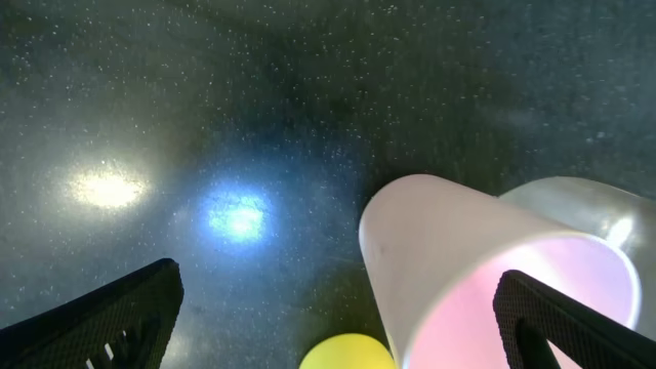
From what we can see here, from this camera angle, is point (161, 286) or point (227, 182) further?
point (227, 182)

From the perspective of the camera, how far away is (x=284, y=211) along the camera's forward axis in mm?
157

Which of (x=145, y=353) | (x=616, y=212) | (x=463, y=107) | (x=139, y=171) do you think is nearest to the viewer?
(x=145, y=353)

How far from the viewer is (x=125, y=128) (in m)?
0.130

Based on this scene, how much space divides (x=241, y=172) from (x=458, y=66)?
0.110 m

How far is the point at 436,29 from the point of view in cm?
14.4

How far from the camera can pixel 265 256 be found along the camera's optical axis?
16.3 cm

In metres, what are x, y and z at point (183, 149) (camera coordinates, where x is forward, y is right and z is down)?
(0.138, -0.057, -0.015)

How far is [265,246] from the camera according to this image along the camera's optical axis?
0.527 ft

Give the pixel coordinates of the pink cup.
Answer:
[482, 282]

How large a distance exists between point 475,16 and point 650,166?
0.152 m

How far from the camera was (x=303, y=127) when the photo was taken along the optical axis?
14.6 centimetres

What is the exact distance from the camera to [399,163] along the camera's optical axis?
6.39 inches

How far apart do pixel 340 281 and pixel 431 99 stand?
4.03 inches

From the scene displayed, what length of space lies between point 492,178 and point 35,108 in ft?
0.679

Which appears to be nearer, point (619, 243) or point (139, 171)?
point (139, 171)

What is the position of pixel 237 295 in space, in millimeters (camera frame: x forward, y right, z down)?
(166, -42, 55)

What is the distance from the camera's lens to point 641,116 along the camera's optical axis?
18.2cm
